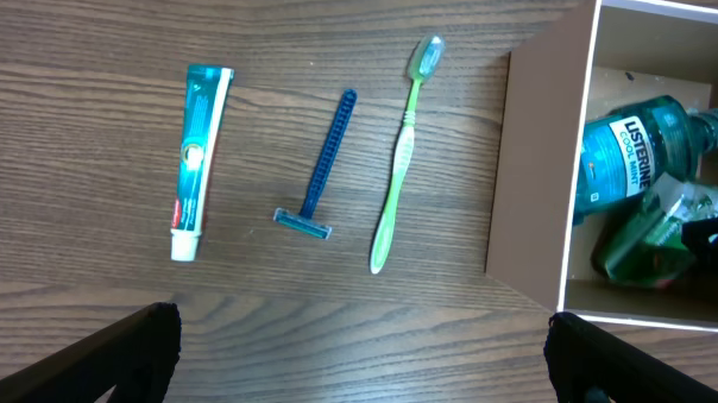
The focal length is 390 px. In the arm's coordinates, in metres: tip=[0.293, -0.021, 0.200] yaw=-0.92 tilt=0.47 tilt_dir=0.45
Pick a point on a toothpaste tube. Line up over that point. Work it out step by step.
Toothpaste tube: at (208, 77)
Where the gripper would land: (333, 232)
Offset right in the image ≈ -0.094 m
Offset up in the image ≈ 0.116 m
Image right, in the arm's axes = (cos(yaw), sin(yaw)) = (cos(-0.92), sin(-0.92)) = (0.606, -0.796)
Image up, in the arm's axes = (-sin(yaw), cos(yaw)) = (0.796, 0.606)
Move = offset right · image right + offset up · image up = -0.094 · (0.606, -0.796) + 0.116 · (0.796, 0.606) = (0.035, 0.145) m
New position = tip + move = (0.293, -0.021) + (0.035, 0.145) = (0.328, 0.124) m
Length of the move = √(0.035² + 0.145²) = 0.149 m
Lined up before moving (within 0.02 m)? 0.149 ≥ 0.02, so no
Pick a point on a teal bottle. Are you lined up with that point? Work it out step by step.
Teal bottle: at (649, 140)
Where the gripper would land: (333, 232)
Offset right in the image ≈ 0.229 m
Offset up in the image ≈ 0.073 m
Image right, in the arm's axes = (cos(yaw), sin(yaw)) = (cos(-0.92), sin(-0.92)) = (0.606, -0.796)
Image up, in the arm's axes = (-sin(yaw), cos(yaw)) = (0.796, 0.606)
Move = offset right · image right + offset up · image up = 0.229 · (0.606, -0.796) + 0.073 · (0.796, 0.606) = (0.197, -0.138) m
New position = tip + move = (0.293, -0.021) + (0.197, -0.138) = (0.490, -0.159) m
Length of the move = √(0.197² + (-0.138)²) = 0.241 m
Lined up (within 0.02 m)? 0.241 ≥ 0.02, so no
